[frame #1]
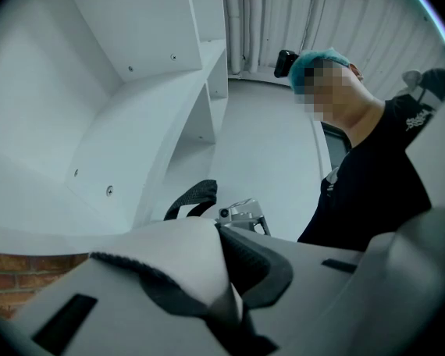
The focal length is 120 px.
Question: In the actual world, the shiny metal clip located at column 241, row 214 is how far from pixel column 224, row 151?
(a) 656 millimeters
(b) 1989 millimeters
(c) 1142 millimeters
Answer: (a)

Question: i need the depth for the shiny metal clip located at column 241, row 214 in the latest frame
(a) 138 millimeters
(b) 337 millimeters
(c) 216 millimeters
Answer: (c)

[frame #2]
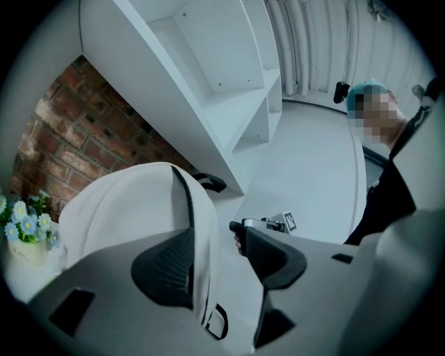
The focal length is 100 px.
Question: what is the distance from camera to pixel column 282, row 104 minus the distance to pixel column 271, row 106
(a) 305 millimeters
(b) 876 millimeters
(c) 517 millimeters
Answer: (c)

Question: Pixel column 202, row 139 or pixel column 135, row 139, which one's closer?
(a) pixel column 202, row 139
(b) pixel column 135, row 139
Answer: (a)

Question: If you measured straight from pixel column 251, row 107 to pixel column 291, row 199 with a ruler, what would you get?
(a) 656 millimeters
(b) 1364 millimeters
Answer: (a)

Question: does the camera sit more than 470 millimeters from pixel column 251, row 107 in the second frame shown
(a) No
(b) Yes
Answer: (a)

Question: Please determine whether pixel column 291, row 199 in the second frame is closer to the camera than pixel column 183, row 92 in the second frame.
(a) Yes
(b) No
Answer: (b)

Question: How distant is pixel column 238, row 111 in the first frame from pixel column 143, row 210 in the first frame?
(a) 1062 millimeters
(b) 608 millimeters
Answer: (a)

